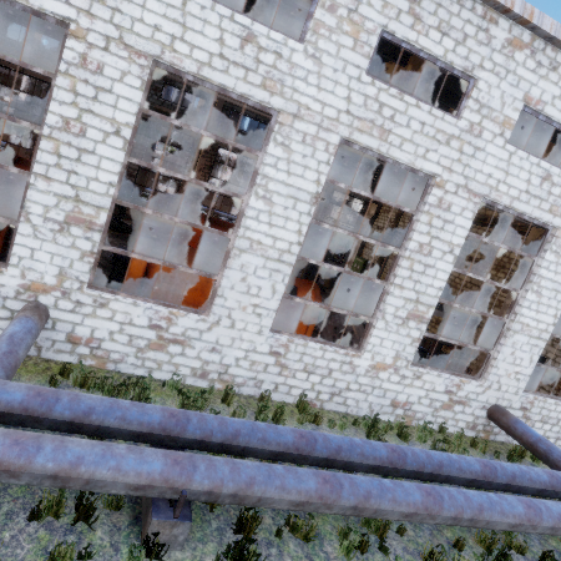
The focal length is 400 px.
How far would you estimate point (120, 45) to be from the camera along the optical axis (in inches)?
288

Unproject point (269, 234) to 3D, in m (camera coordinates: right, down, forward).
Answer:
(-0.29, -1.13, 9.52)

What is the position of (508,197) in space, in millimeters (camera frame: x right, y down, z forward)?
(6167, -2327, 11299)

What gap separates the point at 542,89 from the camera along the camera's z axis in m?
10.6

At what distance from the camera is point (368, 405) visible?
12045 millimetres

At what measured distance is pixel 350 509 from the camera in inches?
260

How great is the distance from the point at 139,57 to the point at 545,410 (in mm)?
16040

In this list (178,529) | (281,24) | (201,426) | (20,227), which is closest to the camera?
(178,529)

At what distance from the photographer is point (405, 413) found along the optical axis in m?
12.6

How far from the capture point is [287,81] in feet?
28.0

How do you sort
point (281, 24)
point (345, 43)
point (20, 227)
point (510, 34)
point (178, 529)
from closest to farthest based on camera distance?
point (178, 529)
point (20, 227)
point (345, 43)
point (510, 34)
point (281, 24)

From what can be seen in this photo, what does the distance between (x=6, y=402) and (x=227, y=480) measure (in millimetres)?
3308

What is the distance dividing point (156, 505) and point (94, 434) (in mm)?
1380

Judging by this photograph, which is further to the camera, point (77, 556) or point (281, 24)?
point (281, 24)

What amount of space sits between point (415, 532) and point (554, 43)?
11.8 m

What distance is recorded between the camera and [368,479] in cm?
700

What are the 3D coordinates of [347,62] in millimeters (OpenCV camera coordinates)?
(1487, -4954, 8802)

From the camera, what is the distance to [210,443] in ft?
21.9

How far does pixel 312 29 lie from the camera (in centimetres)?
834

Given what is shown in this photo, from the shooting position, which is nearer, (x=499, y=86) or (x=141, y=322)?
(x=141, y=322)

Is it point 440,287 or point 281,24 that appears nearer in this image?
point 440,287

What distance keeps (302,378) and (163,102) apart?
808 inches

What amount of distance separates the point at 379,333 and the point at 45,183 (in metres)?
9.03
